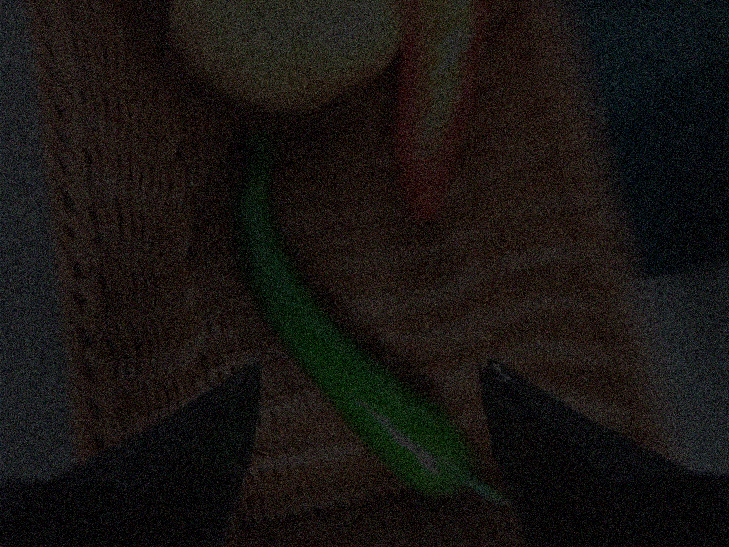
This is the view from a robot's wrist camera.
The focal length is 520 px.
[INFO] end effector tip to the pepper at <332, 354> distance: 2.6 inches
